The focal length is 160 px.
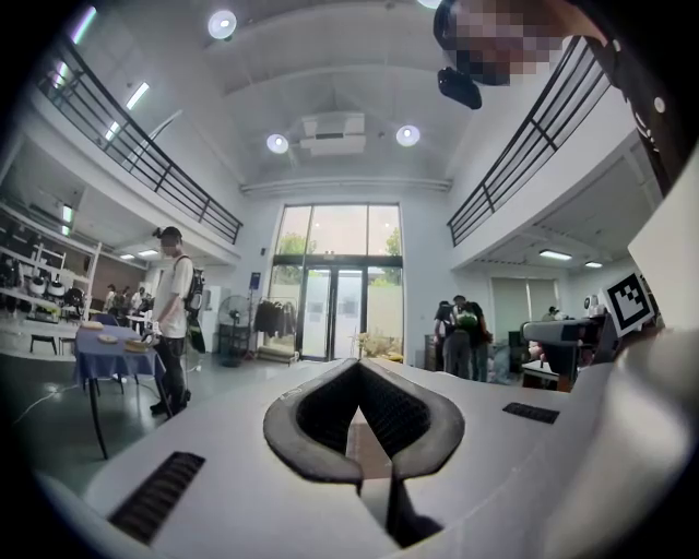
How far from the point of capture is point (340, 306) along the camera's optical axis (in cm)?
382.2

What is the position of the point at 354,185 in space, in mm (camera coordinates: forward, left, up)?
(4062, -26, 2482)

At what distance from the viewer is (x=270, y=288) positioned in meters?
3.931

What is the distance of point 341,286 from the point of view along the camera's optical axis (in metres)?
3.931

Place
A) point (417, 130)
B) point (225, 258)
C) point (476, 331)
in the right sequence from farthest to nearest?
point (225, 258), point (417, 130), point (476, 331)

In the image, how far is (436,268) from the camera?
12.117 ft

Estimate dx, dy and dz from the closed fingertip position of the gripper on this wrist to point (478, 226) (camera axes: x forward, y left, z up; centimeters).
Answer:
(254.4, -240.0, 104.4)

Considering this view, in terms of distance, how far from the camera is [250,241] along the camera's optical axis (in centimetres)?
396.8

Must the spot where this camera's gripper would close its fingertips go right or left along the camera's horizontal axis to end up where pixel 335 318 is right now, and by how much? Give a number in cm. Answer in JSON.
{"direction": "left", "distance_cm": 41.6}

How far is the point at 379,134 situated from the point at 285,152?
8.531ft

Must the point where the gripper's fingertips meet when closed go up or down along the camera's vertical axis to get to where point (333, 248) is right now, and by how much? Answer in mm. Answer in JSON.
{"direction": "up", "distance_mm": 809}

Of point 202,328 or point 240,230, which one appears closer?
point 202,328

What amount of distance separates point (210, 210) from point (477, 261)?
6635 millimetres

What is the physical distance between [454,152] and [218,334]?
7039 mm

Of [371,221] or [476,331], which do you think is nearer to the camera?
[476,331]

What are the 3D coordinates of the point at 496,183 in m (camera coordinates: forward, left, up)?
(2.196, -2.598, 1.714)

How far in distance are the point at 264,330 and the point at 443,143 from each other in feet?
19.995

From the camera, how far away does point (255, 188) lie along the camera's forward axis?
3949 mm

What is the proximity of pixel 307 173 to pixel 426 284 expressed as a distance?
14.439 ft

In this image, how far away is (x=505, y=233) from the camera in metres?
2.027

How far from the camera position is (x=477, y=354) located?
195.3cm

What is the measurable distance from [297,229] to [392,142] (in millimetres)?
3409

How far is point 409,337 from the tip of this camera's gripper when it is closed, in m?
3.681

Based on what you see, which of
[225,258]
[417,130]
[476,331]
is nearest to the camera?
[476,331]

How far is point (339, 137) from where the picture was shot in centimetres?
265.0

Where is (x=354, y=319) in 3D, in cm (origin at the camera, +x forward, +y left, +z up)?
(373.7, -2.3, -95.7)
